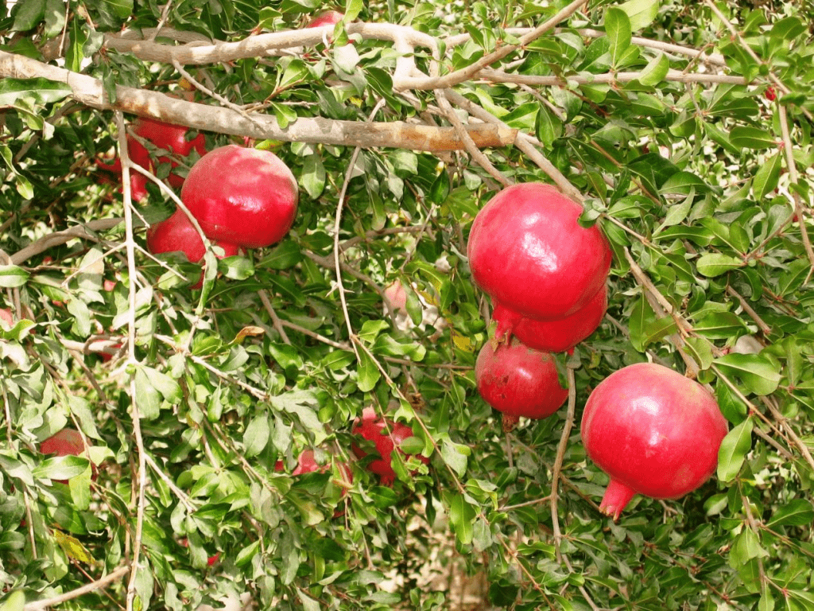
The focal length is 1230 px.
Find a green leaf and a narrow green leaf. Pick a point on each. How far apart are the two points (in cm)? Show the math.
Green leaf: at (734, 450), depth ≈ 76.9 cm
Narrow green leaf: at (751, 371), depth ≈ 76.3 cm
Offset in the image plane ≈ 5.0 cm
Depth offset = 76.9 − 76.3 = 0.6 cm
Distance = √(offset in the image plane² + depth offset²) = √(5.0² + 0.6²) = 5.0 cm
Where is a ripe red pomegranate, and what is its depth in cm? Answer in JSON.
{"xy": [652, 434], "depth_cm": 77.9}
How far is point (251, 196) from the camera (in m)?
0.902
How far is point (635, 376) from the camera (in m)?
0.803
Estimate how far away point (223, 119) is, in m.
0.881
